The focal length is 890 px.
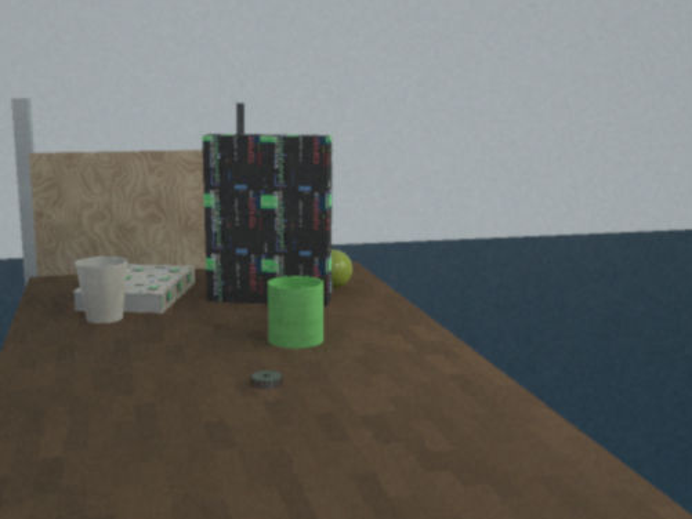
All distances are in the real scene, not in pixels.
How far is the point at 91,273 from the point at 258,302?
0.293 meters

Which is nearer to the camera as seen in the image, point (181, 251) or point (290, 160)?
point (290, 160)

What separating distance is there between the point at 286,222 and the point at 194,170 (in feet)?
2.066

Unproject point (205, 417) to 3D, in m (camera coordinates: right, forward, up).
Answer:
(-0.162, 1.015, -0.181)

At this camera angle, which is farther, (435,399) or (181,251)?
(181,251)

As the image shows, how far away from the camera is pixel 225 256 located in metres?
1.515

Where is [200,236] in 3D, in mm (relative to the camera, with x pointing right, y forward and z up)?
(-340, 2083, 53)

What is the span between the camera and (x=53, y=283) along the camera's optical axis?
5.452 feet

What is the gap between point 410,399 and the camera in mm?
1078

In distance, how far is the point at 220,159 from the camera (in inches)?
58.35

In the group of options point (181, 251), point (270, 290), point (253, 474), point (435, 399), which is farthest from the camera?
point (181, 251)

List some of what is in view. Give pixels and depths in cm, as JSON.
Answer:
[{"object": "mug", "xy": [296, 312], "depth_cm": 126.6}, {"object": "cup", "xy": [102, 287], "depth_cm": 138.0}, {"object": "box", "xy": [265, 213], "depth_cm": 149.1}, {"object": "gear", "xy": [267, 380], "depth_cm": 110.8}]

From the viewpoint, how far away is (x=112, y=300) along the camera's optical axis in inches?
54.85

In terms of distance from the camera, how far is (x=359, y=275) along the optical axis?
174.8 cm

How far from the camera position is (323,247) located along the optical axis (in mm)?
1490

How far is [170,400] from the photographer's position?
1066 millimetres

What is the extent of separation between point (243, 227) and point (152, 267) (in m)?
0.255

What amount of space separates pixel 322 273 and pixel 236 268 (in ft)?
0.486
